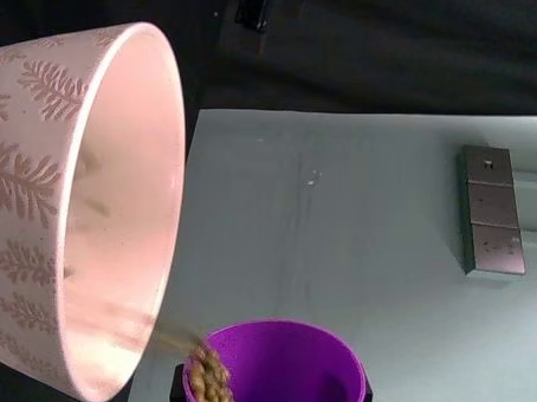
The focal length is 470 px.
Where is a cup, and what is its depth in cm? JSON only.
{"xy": [21, 166], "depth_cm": 11.2}
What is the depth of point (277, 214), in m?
0.876
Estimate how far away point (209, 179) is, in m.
0.915
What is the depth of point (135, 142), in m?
0.217
